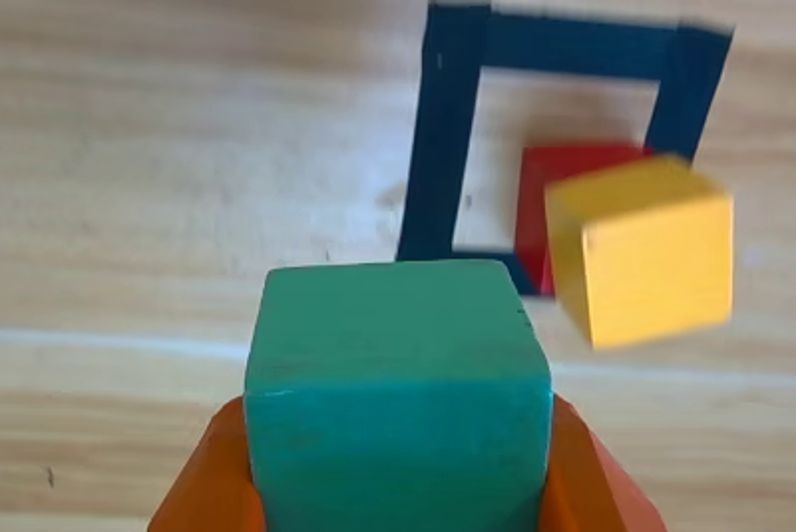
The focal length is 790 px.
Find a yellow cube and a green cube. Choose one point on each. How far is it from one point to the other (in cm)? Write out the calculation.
Yellow cube: pixel (641, 230), depth ~ 20.7 cm
Green cube: pixel (402, 395), depth ~ 10.2 cm
Offset across the image ~ 8.3 cm
Depth offset = 20.7 - 10.2 = 10.5 cm
Total distance = sqrt(offset across the image**2 + depth offset**2) = sqrt(8.3**2 + 10.5**2) = 13.4 cm
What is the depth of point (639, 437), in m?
0.341
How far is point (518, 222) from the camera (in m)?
0.286
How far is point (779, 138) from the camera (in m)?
0.276
